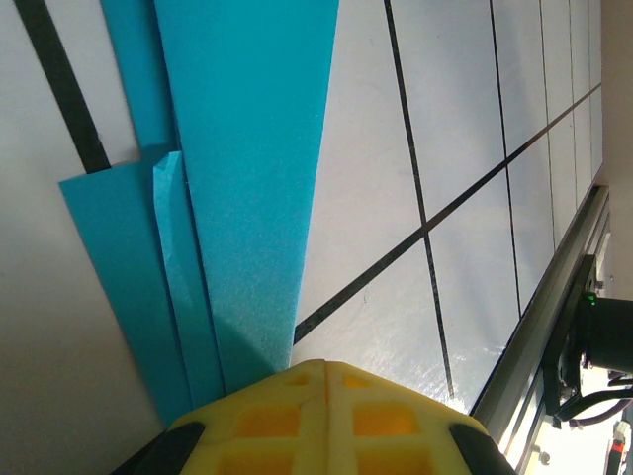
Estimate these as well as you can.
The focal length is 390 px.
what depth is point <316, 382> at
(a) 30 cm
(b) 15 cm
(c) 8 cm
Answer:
(c) 8 cm
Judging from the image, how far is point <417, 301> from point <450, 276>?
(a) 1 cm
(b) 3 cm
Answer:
(b) 3 cm
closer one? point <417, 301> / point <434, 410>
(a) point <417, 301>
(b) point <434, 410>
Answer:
(b) point <434, 410>
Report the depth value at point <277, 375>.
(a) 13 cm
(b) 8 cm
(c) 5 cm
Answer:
(b) 8 cm
